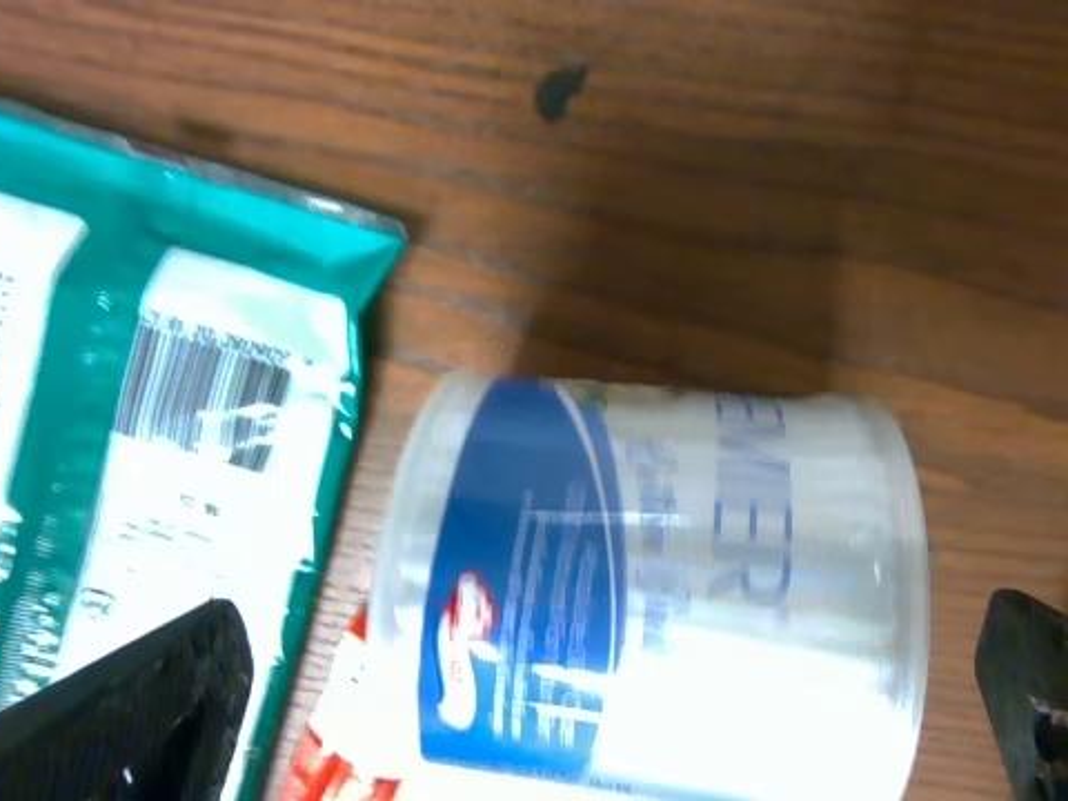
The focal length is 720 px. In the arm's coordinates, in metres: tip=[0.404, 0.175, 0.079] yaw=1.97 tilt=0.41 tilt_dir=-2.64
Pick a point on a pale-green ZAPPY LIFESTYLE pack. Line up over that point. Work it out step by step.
Pale-green ZAPPY LIFESTYLE pack: at (134, 290)
Spot straight below the gripper: (602, 637)
Error right in the picture ≈ -0.114 m
Error up in the picture ≈ 0.058 m
Picture right, in the arm's axes = (cos(yaw), sin(yaw)) = (cos(1.97), sin(1.97)) = (-0.389, 0.921)
Picture up, in the arm's axes = (-sin(yaw), cos(yaw)) = (-0.921, -0.389)
Move = error right · picture right + error up · picture up = -0.114 · (-0.389, 0.921) + 0.058 · (-0.921, -0.389) = (-0.009, -0.128) m
Goal = tip + move = (0.404, 0.175) + (-0.009, -0.128) = (0.395, 0.047) m
Length of the move = √((-0.009)² + (-0.128)²) = 0.128 m
Lined up to begin with (within 0.02 m)? 0.128 ≥ 0.02, so no
